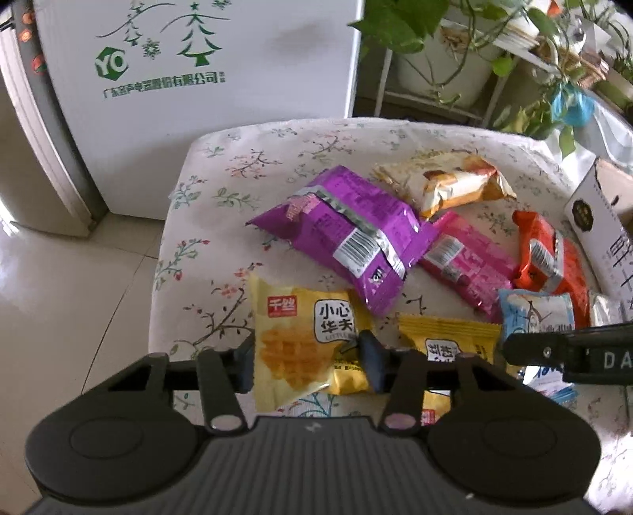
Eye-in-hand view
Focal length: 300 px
Check: the spot at column 201, row 206 nearer than 44 centimetres to camera? (Y/N)
Y
does the camera sit more than 90 centimetres from the spot at column 179, row 141
(Y/N)
N
Tell me the distance from the viewpoint to the spot at column 138, row 278. (in centimeters) Round it.
50
The spot at column 470, row 229 — depth (centimeters)? Round it.
21
Camera distance of the spot at column 495, row 91 (centimeters)? Round it.
43
The spot at column 402, row 76 — depth (centimeters)? Round it.
51
What depth would a depth sensor at the camera report for the spot at column 489, row 264 (centimeters)? Round it.
19
